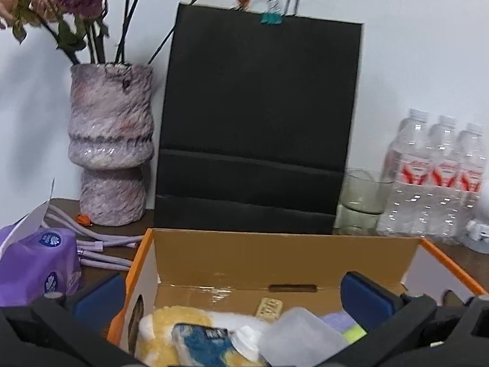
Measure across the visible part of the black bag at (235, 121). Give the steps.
True span: about 25.1 cm
Edges: (162, 113), (350, 136)
Span in the image = sqrt((350 - 162)^2 + (136 - 113)^2) = 189 px
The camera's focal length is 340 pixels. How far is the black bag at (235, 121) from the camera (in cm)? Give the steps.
Depth = focal length * true span / span in the image = 340 * 25.1 / 189 = 45.2 cm
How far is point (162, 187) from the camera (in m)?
0.462
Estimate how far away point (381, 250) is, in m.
0.379
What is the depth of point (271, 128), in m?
0.439
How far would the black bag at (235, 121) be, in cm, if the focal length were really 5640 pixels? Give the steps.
Depth = focal length * true span / span in the image = 5640 * 25.1 / 189 = 749.0 cm
